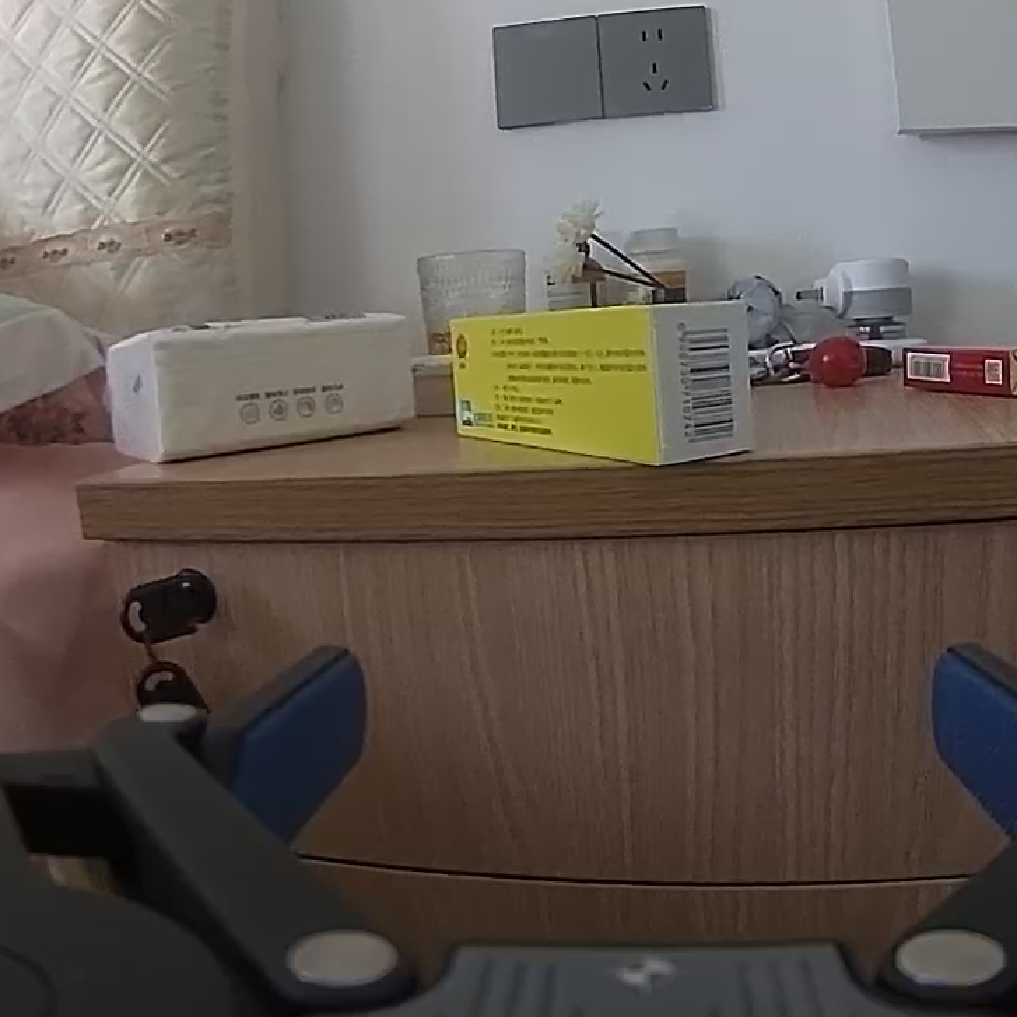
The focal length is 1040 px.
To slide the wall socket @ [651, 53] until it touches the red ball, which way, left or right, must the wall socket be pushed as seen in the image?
Right.
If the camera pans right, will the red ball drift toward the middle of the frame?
Yes.
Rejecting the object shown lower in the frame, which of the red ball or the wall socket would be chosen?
The wall socket.
